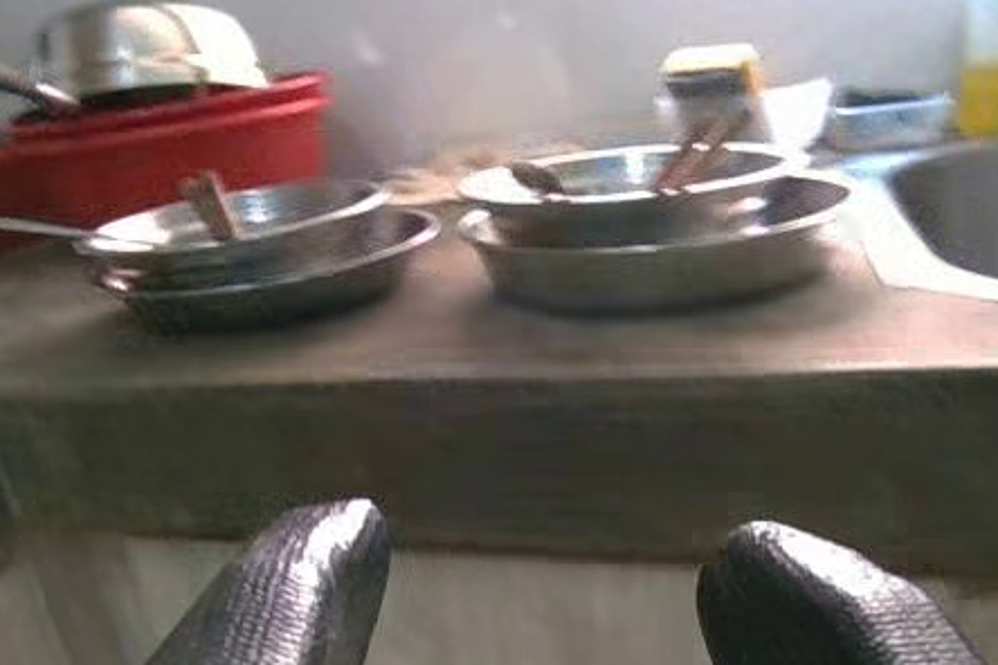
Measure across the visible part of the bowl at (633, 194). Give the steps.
Actual span ~ 12.5 cm
Endpoints: (489, 213), (783, 176)
Span in pixels = sqrt((783 - 489)**2 + (213 - 176)**2) = 296 px
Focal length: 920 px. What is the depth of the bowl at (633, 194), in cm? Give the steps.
Depth = focal length * actual span / span in pixels = 920 * 12.5 / 296 = 38.9 cm
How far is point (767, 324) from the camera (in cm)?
35.5
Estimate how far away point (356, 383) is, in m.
0.36
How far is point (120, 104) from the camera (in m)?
0.68
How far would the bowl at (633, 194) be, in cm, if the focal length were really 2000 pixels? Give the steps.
Depth = focal length * actual span / span in pixels = 2000 * 12.5 / 296 = 84.5 cm
